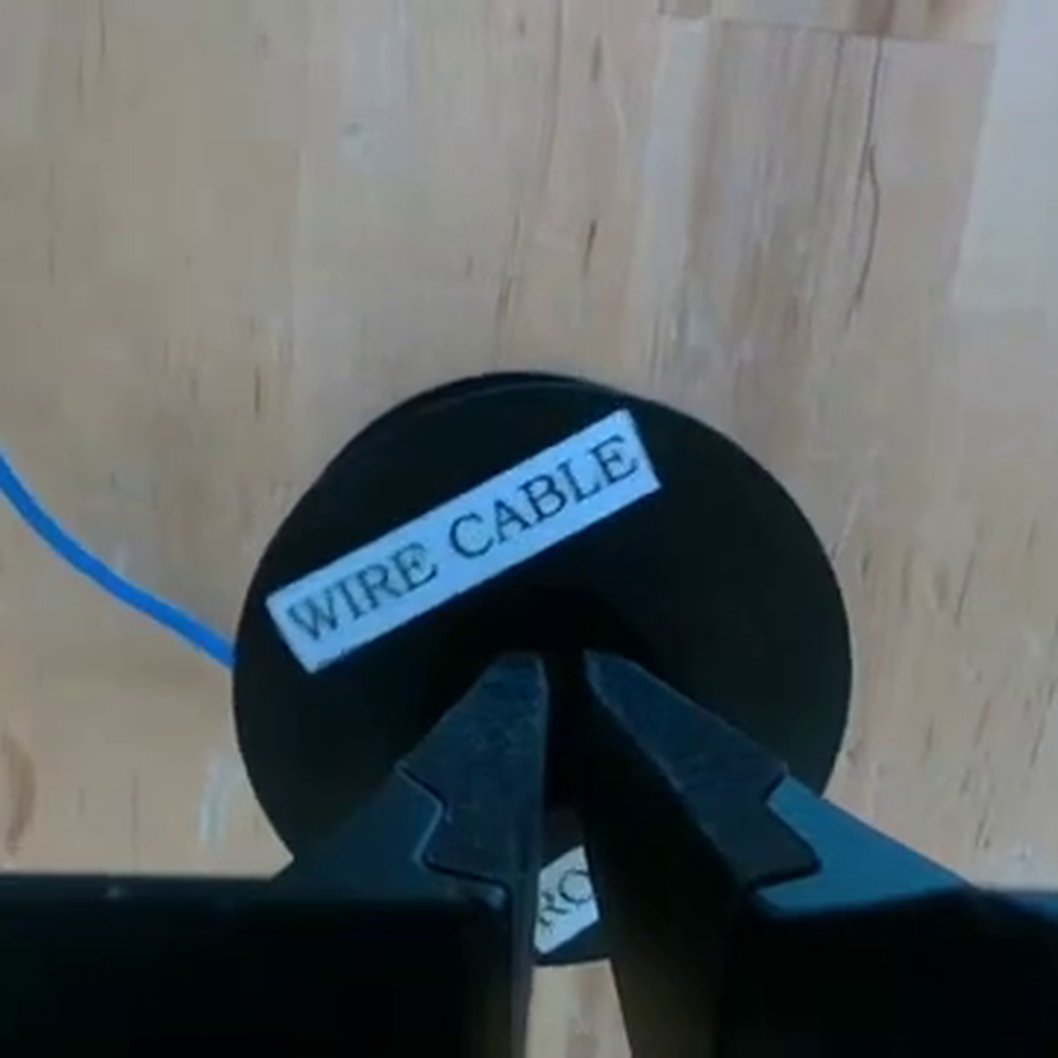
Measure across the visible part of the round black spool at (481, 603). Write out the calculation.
Real size ≈ 6.7 cm
Edges: (240, 632), (829, 562)
Size in pixels = √((829 - 240)² + (632 - 562)²) = 593 px
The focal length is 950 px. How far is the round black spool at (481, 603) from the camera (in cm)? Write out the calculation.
Distance from the camera = focal length × real size / size in pixels = 950 × 6.7 / 593 = 10.7 cm
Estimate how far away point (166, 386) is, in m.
0.129
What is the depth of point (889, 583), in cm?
13.5
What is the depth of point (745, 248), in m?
0.127
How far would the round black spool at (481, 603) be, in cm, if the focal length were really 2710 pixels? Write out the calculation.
Distance from the camera = focal length × real size / size in pixels = 2710 × 6.7 / 593 = 30.6 cm
